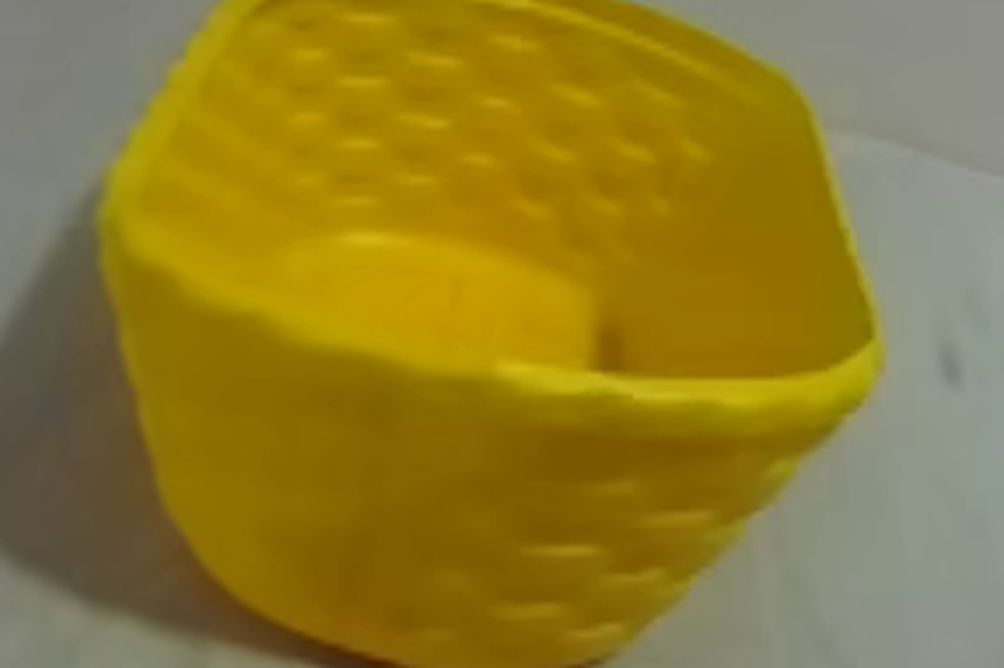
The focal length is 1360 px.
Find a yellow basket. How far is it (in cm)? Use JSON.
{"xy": [582, 431], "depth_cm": 28.4}
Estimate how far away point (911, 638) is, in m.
0.414
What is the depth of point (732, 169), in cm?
45.5
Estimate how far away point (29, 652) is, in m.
0.327
